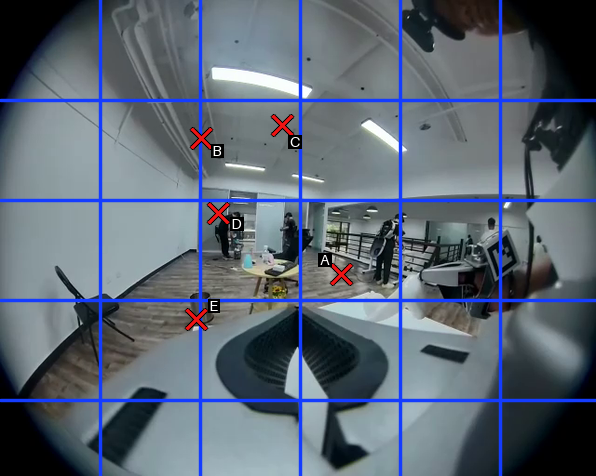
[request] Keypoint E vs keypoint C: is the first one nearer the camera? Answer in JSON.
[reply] {"value": true}
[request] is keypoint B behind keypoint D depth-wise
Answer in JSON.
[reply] {"value": false}
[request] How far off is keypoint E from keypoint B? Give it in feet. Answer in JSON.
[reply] {"value_ft": 14.0}
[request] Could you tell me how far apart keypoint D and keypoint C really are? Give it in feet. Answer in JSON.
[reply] {"value_ft": 11.6}
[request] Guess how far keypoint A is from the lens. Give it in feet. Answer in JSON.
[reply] {"value_ft": 10.9}
